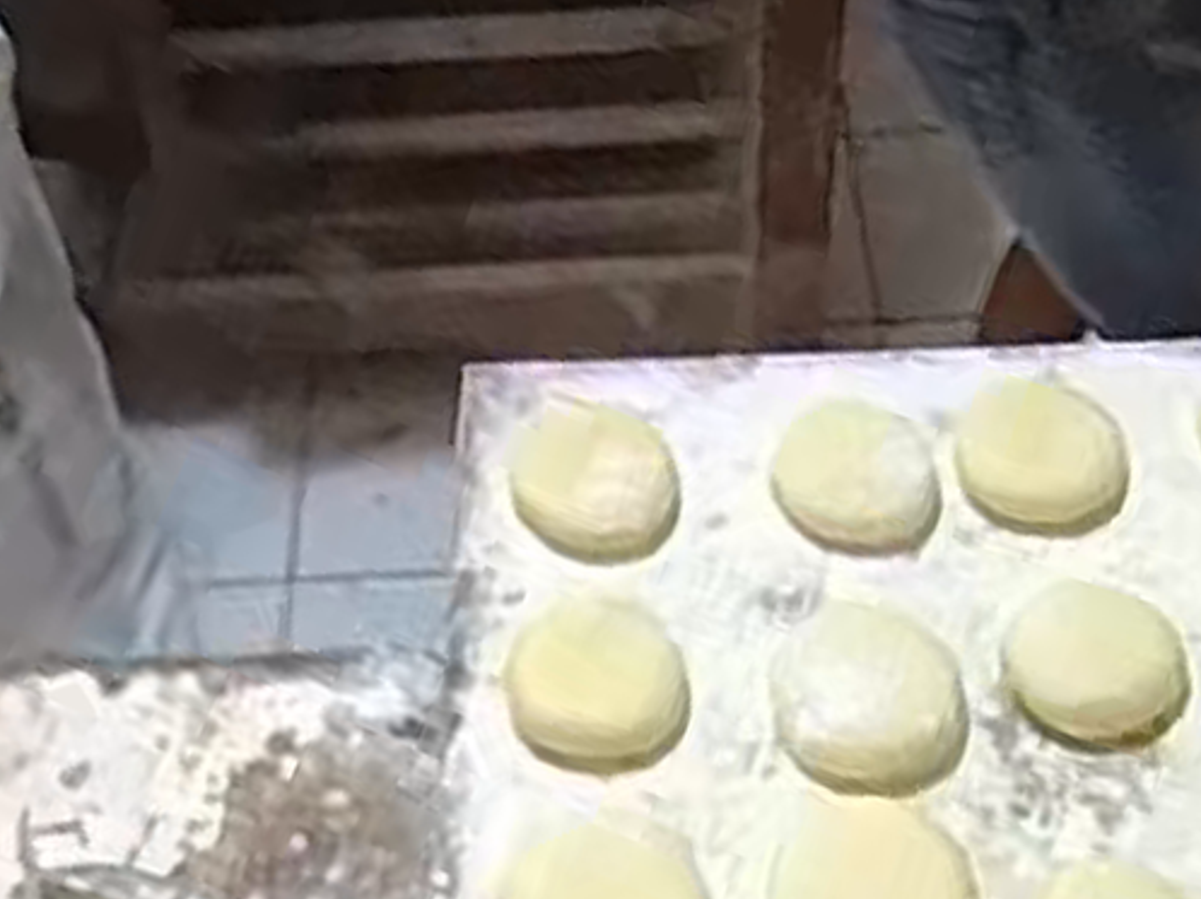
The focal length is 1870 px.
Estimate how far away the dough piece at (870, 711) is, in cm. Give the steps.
Endpoints: (770, 699), (966, 700)
Physical span ≈ 7.3 cm
Span in the image = √((966 - 770)² + (700 - 699)²) = 196 px
Depth = focal length · physical span / span in the image = 1870 · 7.3 / 196 = 69.6 cm
